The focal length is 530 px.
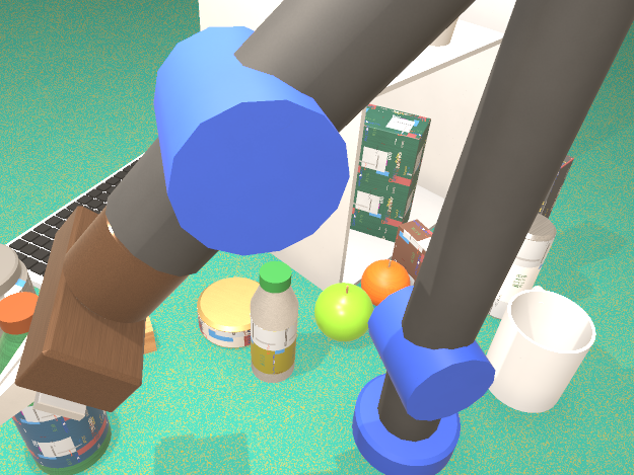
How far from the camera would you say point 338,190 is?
234 millimetres

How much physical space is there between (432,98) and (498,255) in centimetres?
48.5

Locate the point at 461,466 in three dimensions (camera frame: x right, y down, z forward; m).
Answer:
(0.137, 0.217, 0.507)

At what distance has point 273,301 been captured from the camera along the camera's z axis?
0.496m

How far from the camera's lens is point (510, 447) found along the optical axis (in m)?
0.526

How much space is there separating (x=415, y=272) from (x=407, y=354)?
24.5cm

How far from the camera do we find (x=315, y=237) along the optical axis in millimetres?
637

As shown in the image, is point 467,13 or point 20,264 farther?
point 467,13

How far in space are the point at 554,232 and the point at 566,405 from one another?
0.185 meters

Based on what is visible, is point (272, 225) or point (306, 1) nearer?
point (306, 1)

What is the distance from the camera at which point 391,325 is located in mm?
438

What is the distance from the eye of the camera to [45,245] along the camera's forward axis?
2.228 feet

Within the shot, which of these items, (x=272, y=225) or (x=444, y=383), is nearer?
(x=272, y=225)

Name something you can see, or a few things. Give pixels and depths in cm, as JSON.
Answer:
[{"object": "box", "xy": [388, 170], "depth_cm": 68.5}, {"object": "can", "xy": [226, 312], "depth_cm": 58.9}, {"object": "mug", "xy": [533, 364], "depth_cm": 51.5}, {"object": "bottle", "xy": [274, 324], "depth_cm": 50.5}]

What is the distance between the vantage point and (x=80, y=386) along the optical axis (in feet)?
0.840

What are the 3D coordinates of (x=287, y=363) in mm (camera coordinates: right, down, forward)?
(-30, 130, 552)

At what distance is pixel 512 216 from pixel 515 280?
0.310 metres

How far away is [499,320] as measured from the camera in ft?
2.153
